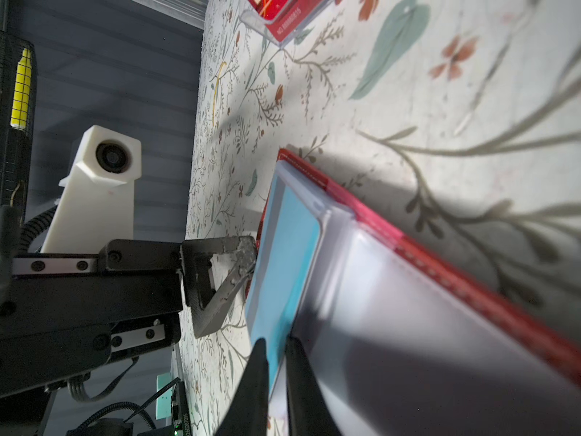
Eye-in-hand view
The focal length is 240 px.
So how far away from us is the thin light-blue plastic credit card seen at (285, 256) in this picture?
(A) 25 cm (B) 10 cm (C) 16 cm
B

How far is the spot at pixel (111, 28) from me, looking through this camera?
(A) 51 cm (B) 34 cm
A

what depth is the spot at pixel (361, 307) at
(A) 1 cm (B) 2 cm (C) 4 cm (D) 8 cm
D

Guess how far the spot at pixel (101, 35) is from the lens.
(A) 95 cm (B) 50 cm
B

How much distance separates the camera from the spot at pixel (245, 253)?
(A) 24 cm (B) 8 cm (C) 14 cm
C

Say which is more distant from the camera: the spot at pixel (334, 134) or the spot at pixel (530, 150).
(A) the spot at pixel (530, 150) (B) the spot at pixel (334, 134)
B

